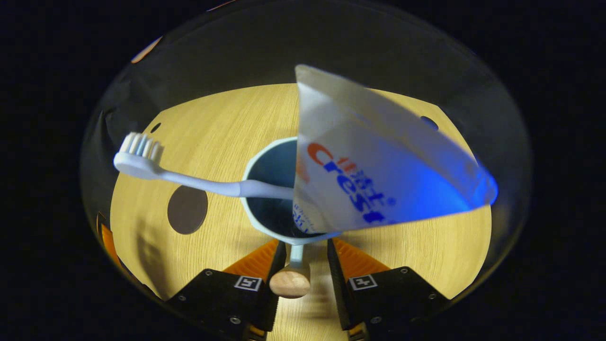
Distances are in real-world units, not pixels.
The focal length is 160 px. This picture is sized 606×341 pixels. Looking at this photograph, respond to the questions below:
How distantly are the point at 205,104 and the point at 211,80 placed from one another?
76mm

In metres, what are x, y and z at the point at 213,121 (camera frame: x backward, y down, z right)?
(-0.224, -0.111, -0.164)

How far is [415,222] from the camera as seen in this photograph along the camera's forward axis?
13.1 cm

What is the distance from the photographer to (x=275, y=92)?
10.26 inches

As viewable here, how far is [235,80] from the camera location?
26.0cm

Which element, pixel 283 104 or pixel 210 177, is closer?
pixel 210 177

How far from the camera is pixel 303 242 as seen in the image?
0.067 meters

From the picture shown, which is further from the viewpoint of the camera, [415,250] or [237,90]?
[237,90]

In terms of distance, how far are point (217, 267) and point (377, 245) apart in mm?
171

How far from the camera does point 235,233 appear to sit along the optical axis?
0.135m

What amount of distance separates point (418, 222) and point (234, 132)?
0.284m

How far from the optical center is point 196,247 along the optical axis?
0.123 meters

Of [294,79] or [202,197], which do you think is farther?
[294,79]

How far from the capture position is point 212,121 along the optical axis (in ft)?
0.736

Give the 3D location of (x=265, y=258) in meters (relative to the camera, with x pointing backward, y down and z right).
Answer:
(-0.091, 0.068, -0.027)

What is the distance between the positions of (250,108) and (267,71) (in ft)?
0.382

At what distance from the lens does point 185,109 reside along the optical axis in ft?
0.886

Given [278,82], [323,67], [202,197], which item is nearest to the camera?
[202,197]

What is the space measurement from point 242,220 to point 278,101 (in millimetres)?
229

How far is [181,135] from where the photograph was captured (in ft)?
0.708

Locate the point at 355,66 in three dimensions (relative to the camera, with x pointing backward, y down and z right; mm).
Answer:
(-212, -244, 101)

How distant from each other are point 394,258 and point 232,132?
0.921ft

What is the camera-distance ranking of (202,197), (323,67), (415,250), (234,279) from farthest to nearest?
1. (323,67)
2. (202,197)
3. (415,250)
4. (234,279)
